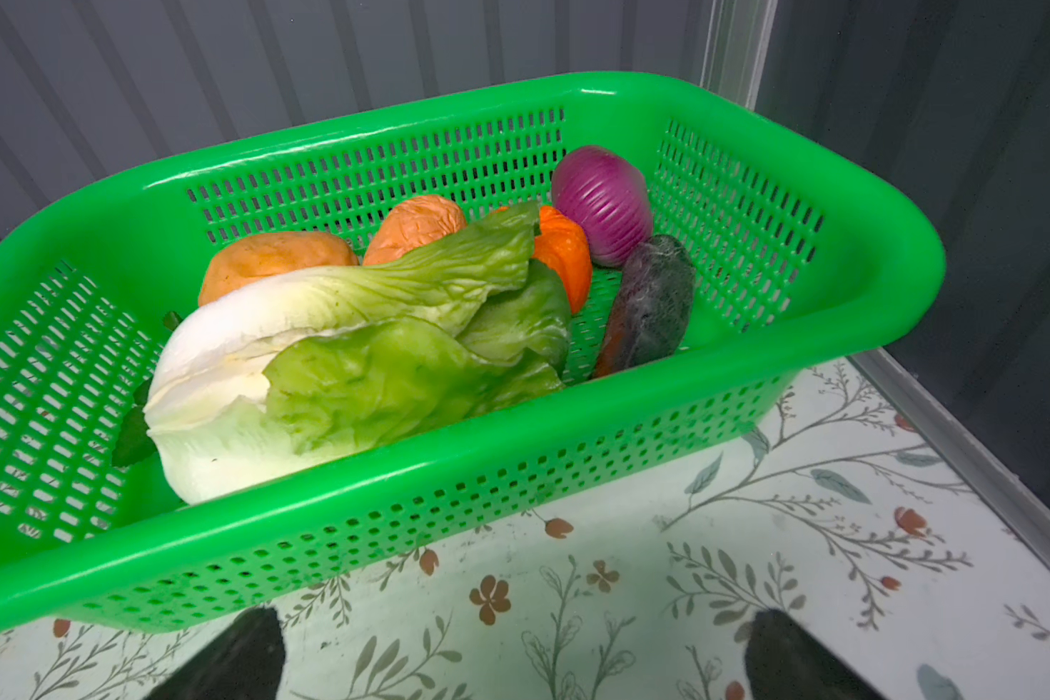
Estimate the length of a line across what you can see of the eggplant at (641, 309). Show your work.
Actual size ≈ 3.8 cm
Endpoints: (613, 301), (688, 324)
Size in the image = √((688 - 613)² + (324 - 301)²) = 78 px
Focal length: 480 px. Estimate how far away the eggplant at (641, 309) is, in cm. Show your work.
Distance = focal length · actual size / size in the image = 480 · 3.8 / 78 = 23.4 cm
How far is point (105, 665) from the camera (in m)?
0.187
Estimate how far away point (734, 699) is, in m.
0.160
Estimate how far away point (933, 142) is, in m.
0.263
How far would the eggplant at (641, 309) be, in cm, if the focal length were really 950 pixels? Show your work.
Distance = focal length · actual size / size in the image = 950 · 3.8 / 78 = 46.3 cm
